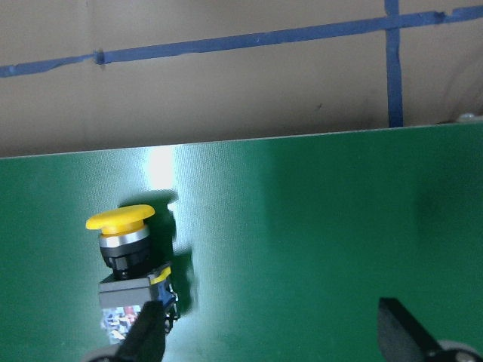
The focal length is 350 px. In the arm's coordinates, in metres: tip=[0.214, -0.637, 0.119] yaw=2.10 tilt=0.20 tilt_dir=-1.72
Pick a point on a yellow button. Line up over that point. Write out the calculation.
Yellow button: pixel (124, 261)
Spot straight below the gripper: (277, 277)
Gap right in the image ≈ -0.090 m
Gap up in the image ≈ 0.012 m
Image right, in the arm's axes = (cos(yaw), sin(yaw)) = (cos(2.10), sin(2.10)) = (-0.505, 0.863)
Image up, in the arm's axes = (-sin(yaw), cos(yaw)) = (-0.863, -0.505)
Move = gap right · image right + gap up · image up = -0.090 · (-0.505, 0.863) + 0.012 · (-0.863, -0.505) = (0.035, -0.084) m
Target = tip + move = (0.214, -0.637) + (0.035, -0.084) = (0.249, -0.721) m
Length of the move = √(0.035² + (-0.084)²) = 0.091 m
Lined up before moving (within 0.02 m)? 0.091 ≥ 0.02, so no
